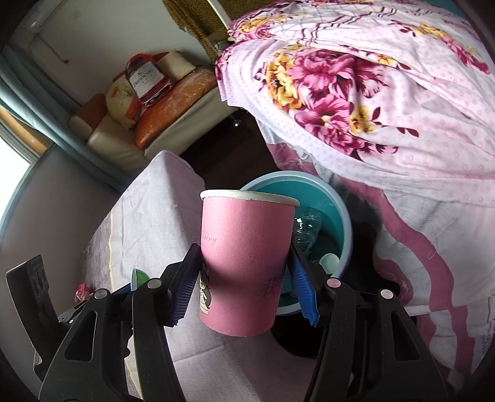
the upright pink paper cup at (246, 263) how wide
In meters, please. The upright pink paper cup at (246, 263): about 0.047 m.
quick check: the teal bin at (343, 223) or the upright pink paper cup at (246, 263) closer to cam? The upright pink paper cup sits closer.
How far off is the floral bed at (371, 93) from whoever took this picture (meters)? Approximately 0.165 m.
